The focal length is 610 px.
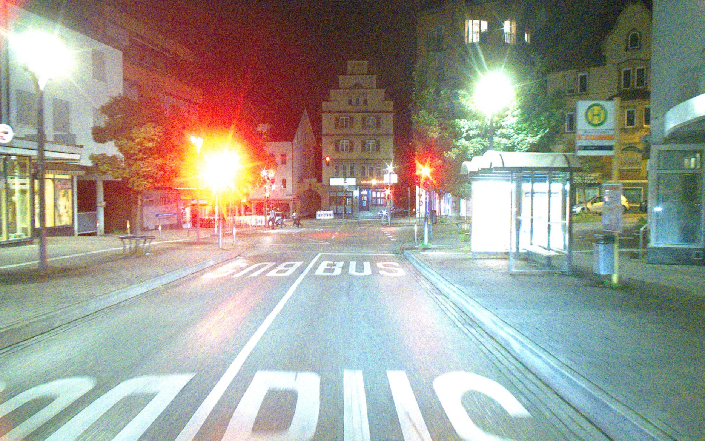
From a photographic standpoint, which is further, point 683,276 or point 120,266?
point 120,266

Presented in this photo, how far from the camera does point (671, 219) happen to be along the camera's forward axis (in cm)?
1612

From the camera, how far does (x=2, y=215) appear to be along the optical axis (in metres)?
21.4

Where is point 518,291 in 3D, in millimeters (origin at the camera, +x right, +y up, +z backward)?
(2913, -1179, -10616)

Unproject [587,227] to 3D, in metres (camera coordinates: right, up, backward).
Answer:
(12.16, -0.33, -31.34)

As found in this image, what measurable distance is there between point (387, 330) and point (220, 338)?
2.10m

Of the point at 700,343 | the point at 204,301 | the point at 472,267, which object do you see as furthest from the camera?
the point at 472,267

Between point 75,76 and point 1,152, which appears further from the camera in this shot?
point 75,76

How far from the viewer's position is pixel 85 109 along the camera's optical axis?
3130 cm

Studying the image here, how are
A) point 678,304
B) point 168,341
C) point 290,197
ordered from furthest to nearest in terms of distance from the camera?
point 290,197 → point 678,304 → point 168,341

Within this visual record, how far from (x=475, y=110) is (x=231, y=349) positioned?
15.7 meters

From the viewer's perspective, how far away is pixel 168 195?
4573cm

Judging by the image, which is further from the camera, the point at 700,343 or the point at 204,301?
the point at 204,301

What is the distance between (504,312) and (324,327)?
2.46 m

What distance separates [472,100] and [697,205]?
25.1ft

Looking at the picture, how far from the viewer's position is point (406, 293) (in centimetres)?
1154

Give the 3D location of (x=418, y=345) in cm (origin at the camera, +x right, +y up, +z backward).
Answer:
(76, -137, -704)

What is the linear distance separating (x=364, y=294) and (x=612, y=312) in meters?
4.41

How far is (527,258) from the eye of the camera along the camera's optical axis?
17.8 meters

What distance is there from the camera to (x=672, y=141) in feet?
52.1

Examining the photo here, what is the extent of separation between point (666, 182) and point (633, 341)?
442 inches

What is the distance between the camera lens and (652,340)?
257 inches

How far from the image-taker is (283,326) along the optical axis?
319 inches
